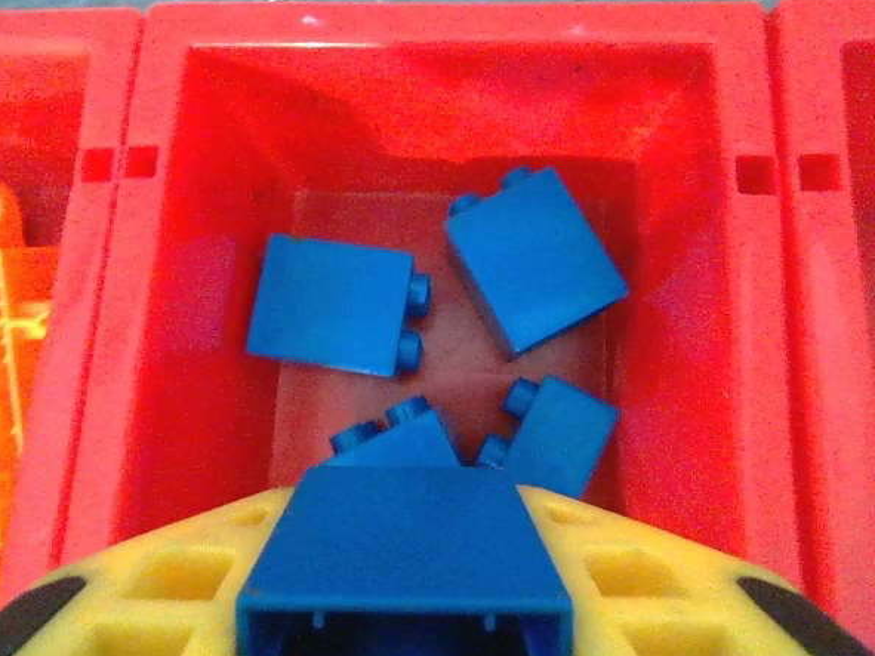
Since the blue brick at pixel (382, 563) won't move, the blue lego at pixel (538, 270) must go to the left in the image to meet it.
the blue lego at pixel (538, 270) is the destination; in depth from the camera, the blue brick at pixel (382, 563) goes farther
